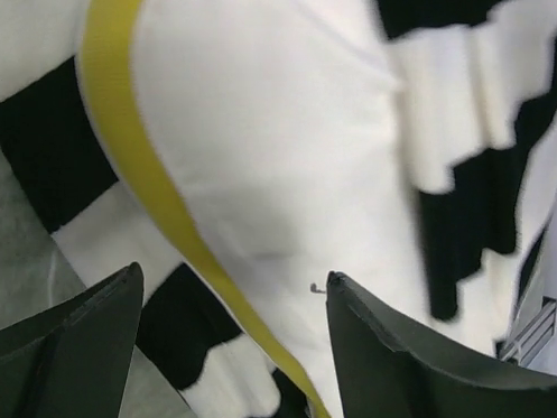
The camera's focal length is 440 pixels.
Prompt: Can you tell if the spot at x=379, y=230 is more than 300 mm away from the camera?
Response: no

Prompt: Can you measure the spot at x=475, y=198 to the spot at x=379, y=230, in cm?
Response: 8.4

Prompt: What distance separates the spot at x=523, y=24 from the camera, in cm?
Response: 28.0

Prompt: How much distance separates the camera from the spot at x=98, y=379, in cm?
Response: 10.4

